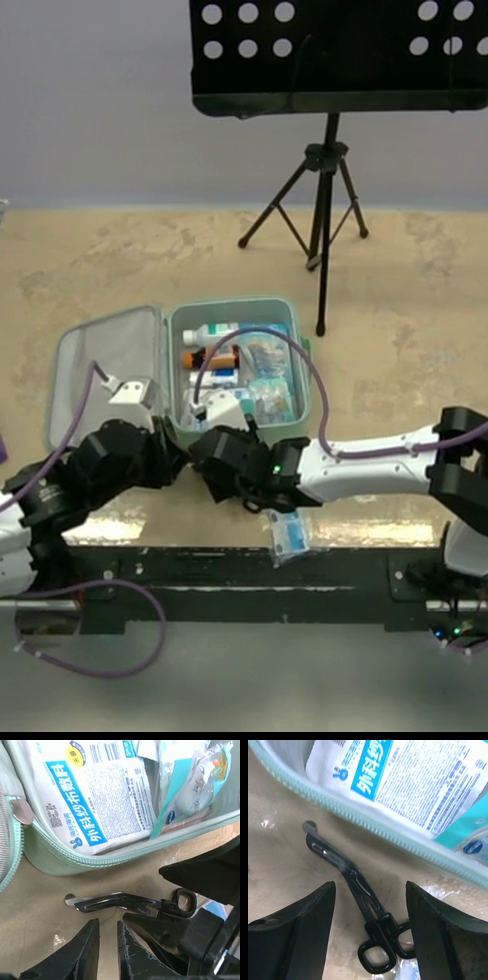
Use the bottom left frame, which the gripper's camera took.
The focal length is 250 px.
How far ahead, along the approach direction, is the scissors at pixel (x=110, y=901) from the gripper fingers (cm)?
6.1 centimetres in the pointing direction.

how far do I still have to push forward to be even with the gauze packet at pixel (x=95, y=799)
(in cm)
It's 10.7 centimetres.

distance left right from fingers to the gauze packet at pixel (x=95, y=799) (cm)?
1.2 centimetres to the left.

